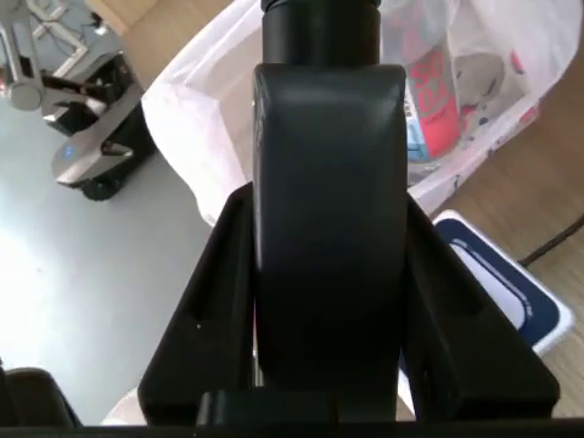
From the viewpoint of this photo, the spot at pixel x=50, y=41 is 2225 mm away.
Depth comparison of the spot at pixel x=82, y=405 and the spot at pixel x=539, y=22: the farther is the spot at pixel x=82, y=405.
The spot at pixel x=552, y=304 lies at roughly 219 mm from the camera.
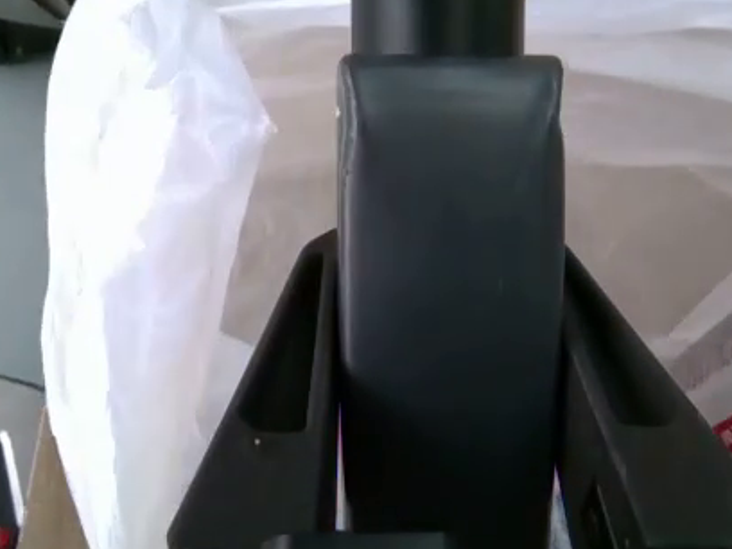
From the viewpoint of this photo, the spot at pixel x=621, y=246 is 295 mm away.
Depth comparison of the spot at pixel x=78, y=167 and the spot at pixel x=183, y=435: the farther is the spot at pixel x=78, y=167.
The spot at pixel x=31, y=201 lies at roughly 1090 mm from the camera.
